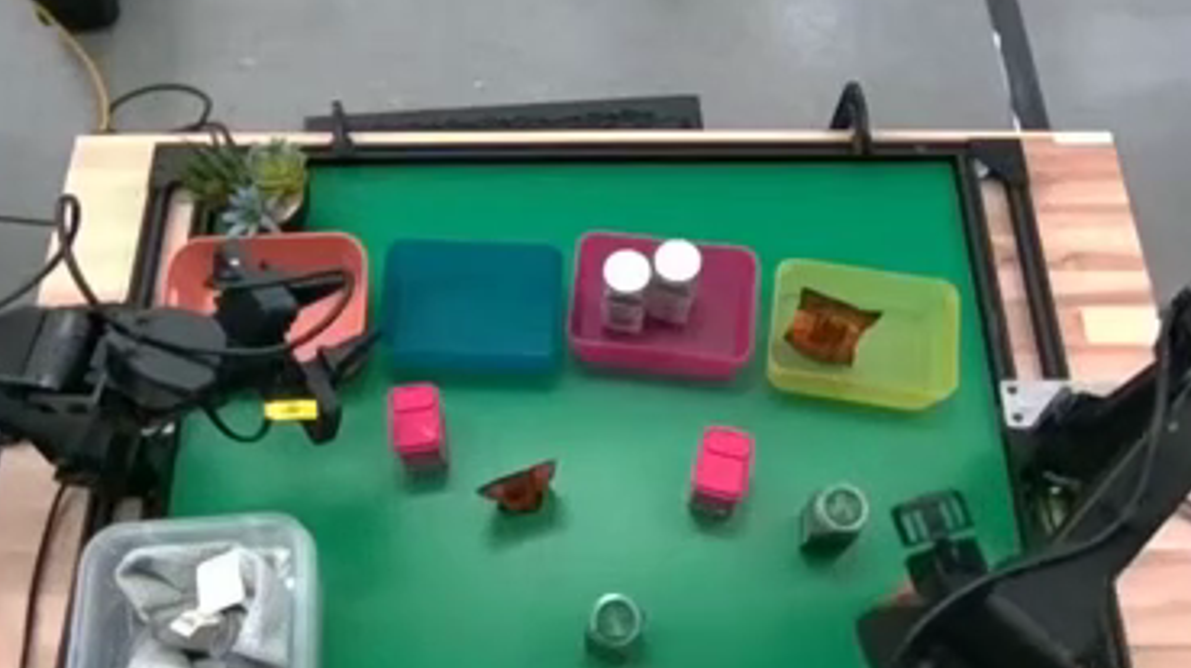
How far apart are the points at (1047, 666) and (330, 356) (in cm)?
54.0
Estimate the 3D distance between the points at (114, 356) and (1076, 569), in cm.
63.1
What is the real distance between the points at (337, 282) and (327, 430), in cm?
14.0
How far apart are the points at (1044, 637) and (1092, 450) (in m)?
0.34
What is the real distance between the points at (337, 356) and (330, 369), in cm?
1.5
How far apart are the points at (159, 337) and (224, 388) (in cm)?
10.2
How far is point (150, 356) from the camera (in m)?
0.69
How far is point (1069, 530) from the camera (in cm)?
61.3
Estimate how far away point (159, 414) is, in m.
0.76
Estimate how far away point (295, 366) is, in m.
0.82
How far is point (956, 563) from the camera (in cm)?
78.1
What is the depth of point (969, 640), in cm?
61.1
